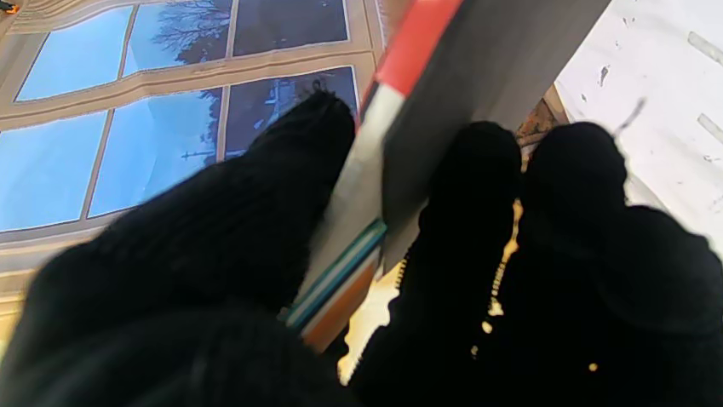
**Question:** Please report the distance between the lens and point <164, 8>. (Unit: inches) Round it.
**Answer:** about 38 inches

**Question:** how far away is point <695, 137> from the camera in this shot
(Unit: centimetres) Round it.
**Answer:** about 32 centimetres

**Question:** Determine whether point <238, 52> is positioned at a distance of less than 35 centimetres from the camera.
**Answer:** nope

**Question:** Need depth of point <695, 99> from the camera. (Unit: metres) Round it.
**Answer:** about 0.32 metres

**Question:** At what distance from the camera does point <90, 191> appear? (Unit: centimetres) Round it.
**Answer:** about 70 centimetres

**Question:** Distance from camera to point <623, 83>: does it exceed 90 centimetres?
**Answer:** nope

